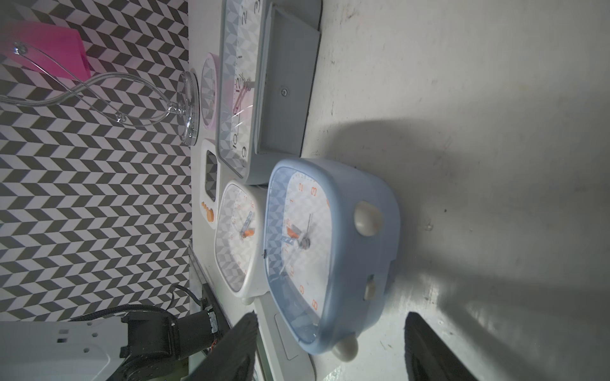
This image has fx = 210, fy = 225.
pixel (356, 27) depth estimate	5 in
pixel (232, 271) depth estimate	8 in
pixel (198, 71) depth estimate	19 in
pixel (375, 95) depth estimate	5 in
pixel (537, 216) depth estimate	3 in
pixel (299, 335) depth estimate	4 in
